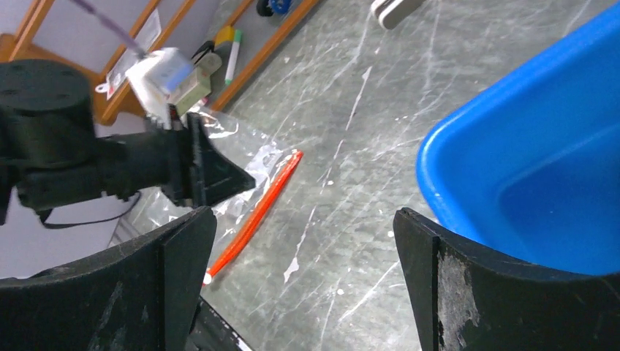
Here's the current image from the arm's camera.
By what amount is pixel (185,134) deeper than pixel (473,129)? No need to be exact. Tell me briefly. Taking pixel (473,129) as the reference, pixel (185,134) is farther away by 0.08m.
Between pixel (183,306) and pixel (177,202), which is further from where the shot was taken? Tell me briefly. When pixel (177,202) and pixel (183,306) are compared by camera distance, the farther is pixel (177,202).
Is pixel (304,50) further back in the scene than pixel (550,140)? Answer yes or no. Yes.
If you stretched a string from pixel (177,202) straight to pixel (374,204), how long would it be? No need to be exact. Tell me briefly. The vector from pixel (177,202) to pixel (374,204) has a length of 0.22m.
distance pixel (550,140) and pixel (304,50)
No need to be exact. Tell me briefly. In the real scene, pixel (550,140) and pixel (304,50) are separated by 0.40m, point to point.
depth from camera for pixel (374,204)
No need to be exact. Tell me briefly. From where the picture was taken, pixel (374,204) is about 0.39m away.
